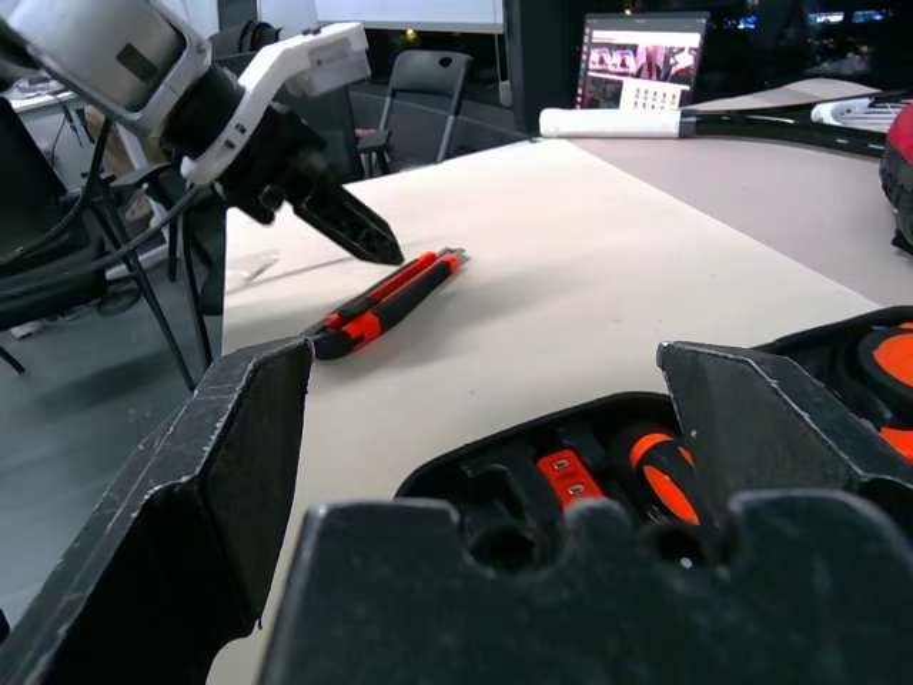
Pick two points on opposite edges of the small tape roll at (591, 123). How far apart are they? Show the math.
Real size: about 15.5 cm
Edges: (539, 123), (679, 123)
Size in pixels = 679 - 539 = 140 px
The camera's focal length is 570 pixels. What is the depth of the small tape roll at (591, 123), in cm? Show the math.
Distance = focal length * real size / size in pixels = 570 * 15.5 / 140 = 63.1 cm
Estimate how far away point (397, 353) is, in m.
0.35
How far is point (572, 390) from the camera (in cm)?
29.9
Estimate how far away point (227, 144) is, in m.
0.28
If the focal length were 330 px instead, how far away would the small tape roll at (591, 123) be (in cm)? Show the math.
Distance = focal length * real size / size in pixels = 330 * 15.5 / 140 = 36.5 cm
